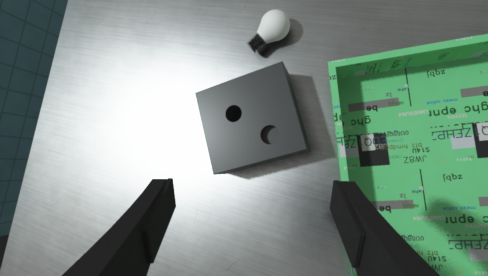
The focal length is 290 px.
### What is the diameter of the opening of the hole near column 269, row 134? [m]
0.014

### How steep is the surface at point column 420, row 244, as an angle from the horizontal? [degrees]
0

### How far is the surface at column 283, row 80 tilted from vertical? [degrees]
89

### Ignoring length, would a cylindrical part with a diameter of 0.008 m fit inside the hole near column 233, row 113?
Yes.

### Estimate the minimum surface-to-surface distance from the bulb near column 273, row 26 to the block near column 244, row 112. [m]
0.023

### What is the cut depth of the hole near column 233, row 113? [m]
0.023

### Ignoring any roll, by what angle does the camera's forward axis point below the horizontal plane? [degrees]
72

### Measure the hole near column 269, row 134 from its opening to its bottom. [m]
0.007

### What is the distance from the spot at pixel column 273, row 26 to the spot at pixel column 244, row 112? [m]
0.072

